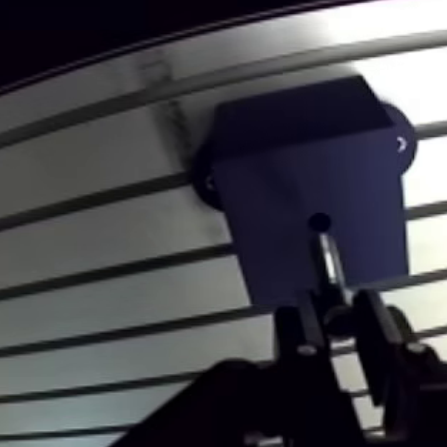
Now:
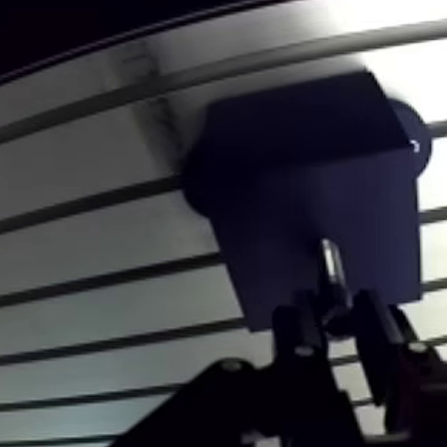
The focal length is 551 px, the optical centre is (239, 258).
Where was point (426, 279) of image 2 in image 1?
[412, 273]
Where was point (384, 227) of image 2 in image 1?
[374, 213]
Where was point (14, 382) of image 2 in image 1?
[24, 372]
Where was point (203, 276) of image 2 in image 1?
[207, 267]
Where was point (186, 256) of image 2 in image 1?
[192, 248]
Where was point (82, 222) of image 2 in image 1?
[96, 215]
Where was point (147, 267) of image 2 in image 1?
[156, 259]
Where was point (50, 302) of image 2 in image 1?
[63, 292]
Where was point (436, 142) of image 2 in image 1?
[421, 142]
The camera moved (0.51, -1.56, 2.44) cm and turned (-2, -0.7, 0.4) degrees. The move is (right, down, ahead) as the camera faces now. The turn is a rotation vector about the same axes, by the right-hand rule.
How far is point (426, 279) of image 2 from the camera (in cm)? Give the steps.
In image 1: (412, 273)
Lens distortion: too large to triangulate
Depth ≈ 30.4 cm
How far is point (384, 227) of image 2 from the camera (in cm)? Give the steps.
In image 1: (374, 213)
Lens distortion: too large to triangulate
Depth ≈ 19.7 cm
